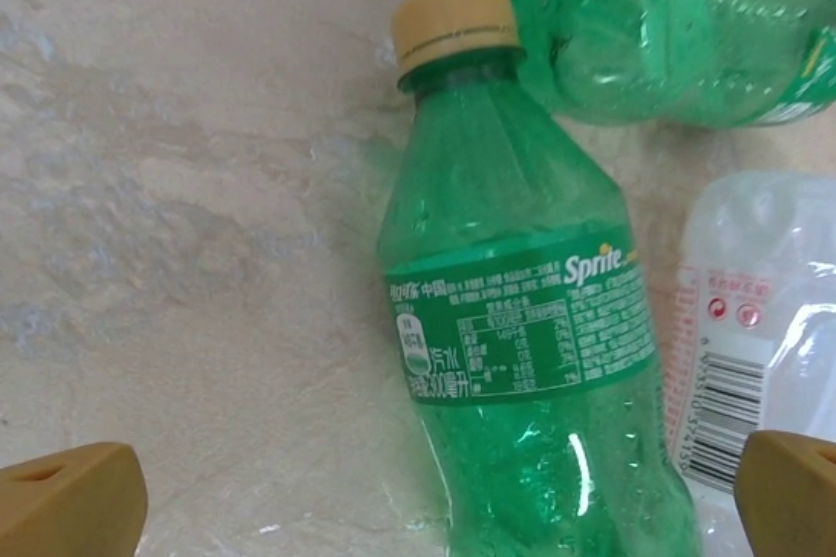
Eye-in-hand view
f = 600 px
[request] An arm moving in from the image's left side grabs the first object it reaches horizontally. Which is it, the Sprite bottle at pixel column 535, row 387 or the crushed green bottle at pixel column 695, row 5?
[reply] The Sprite bottle
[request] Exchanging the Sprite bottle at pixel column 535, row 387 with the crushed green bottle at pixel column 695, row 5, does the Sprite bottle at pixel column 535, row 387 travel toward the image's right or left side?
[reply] Right
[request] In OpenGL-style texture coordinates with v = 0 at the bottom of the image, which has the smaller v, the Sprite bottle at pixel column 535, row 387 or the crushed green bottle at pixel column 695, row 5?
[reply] The Sprite bottle
